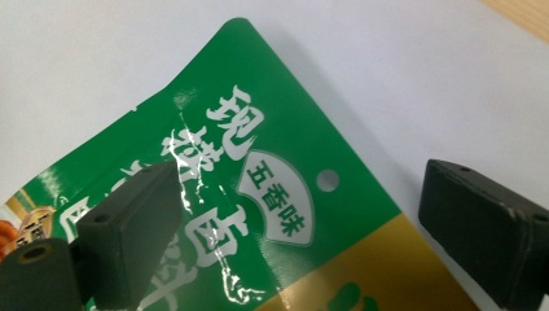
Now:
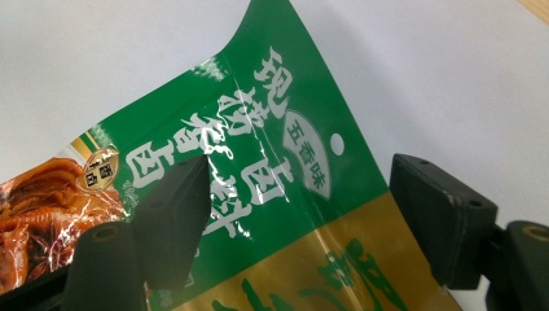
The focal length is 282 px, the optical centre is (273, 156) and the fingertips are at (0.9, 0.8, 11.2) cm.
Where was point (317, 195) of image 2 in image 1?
[288, 244]
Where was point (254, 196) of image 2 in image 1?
[200, 256]
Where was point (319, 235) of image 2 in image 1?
[286, 296]
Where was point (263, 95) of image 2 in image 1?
[217, 135]
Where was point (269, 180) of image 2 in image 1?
[219, 234]
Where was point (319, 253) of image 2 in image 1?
out of view
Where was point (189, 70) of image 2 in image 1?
[132, 112]
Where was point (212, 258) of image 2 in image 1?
out of view
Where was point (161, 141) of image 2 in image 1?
[98, 196]
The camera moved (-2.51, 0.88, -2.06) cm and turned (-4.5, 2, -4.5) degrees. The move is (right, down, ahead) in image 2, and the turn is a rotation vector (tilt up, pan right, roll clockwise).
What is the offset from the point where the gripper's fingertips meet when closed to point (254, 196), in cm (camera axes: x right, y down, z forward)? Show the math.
Match in image 1: (200, 256)
Lens distortion: small
Without the rotation = (200, 256) rotated by (4.5, -2, 4.5) degrees = (185, 226)
Disparity in x = 185 - 254 = -69 px
Pixels from centre = 185 - 273 = -88 px
Depth = (focal length × move right - pixels from centre × move ahead) / disparity = (282 × (-2.51) - (-88) × (-2.06)) / (-69) = (-707.82 - 181.28) / (-69) = -889.1 / (-69) = 12.9 cm
Right of the camera = (x - centre x) × depth / focal length = (254 - 273) × 12.9 / 282 = -0.9 cm
Down from the camera = (y - centre y) × depth / focal length = (196 - 156) × 12.9 / 282 = 1.8 cm
Offset = (right, down, depth) - fingertips = (-0.9, 1.8, 12.9) - (0.9, 0.8, 11.2) = (-1.8, 1.0, 1.7) cm
Between the fingers? maybe
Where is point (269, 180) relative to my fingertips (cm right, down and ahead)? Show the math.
Match in image 1: (219, 234)
Lens distortion: small
Without the rotation = (219, 234) rotated by (4.5, -2, 4.5) degrees = (205, 206)
Disparity in x = 205 - 269 = -64 px
Pixels from centre = 205 - 273 = -68 px
Depth = (focal length × move right - pixels from centre × move ahead) / disparity = (282 × (-2.51) - (-68) × (-2.06)) / (-64) = (-707.82 - 140.08) / (-64) = -847.9 / (-64) = 13.2 cm
Right of the camera = (x - centre x) × depth / focal length = (269 - 273) × 13.2 / 282 = -0.2 cm
Down from the camera = (y - centre y) × depth / focal length = (180 - 156) × 13.2 / 282 = 1.1 cm
Offset = (right, down, depth) - fingertips = (-0.2, 1.1, 13.2) - (0.9, 0.8, 11.2) = (-1.1, 0.3, 2.0) cm
Between the fingers? no
